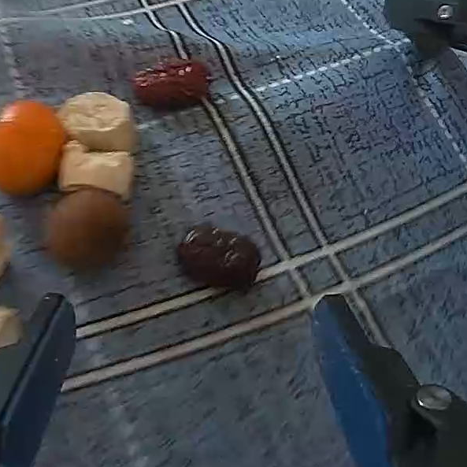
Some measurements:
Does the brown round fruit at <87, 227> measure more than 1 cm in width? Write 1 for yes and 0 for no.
1
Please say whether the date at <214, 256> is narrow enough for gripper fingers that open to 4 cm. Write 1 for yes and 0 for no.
1
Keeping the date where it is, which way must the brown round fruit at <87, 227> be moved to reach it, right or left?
right
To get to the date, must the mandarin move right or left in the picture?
right
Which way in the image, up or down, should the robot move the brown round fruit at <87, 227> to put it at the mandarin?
up
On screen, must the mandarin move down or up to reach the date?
down
